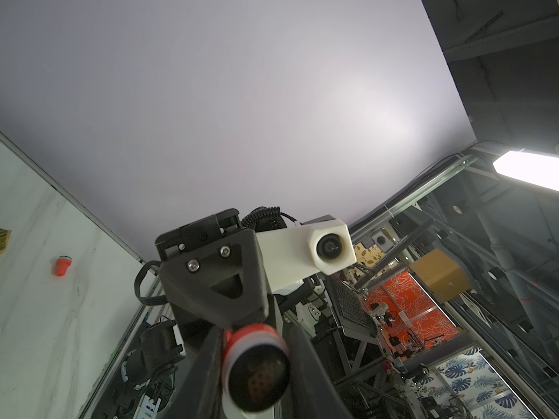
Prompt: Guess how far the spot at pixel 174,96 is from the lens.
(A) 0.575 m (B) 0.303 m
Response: A

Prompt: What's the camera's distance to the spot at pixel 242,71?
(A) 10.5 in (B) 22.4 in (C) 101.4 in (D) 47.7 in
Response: B

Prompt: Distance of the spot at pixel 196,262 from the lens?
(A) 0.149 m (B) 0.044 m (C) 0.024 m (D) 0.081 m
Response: A

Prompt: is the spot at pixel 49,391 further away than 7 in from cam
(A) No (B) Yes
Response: B

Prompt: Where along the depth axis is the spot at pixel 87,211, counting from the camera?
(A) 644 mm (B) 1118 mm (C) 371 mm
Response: A

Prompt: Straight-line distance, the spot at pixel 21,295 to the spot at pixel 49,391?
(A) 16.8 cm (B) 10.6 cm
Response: A

